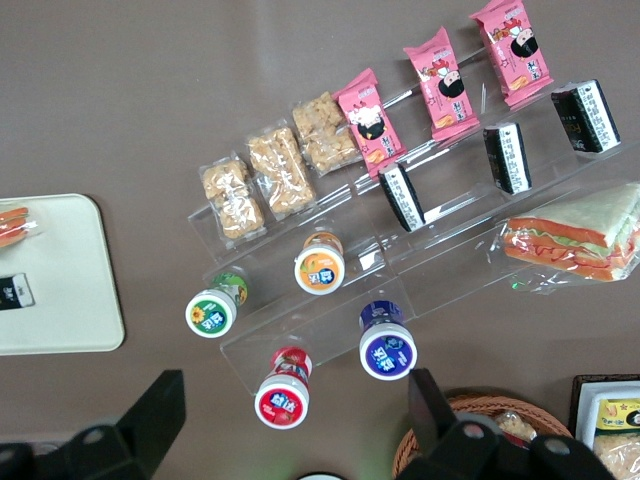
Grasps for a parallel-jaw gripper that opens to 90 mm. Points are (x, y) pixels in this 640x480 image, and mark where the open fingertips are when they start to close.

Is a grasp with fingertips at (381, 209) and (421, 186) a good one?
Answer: Yes

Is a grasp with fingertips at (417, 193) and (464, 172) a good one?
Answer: No

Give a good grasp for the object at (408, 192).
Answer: [[380, 206], [420, 186]]

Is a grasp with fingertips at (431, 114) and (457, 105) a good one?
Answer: No

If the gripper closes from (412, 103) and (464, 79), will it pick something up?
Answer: Yes

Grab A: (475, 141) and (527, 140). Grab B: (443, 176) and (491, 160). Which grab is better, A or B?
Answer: A

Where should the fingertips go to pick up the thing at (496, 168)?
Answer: [[480, 161], [530, 162]]

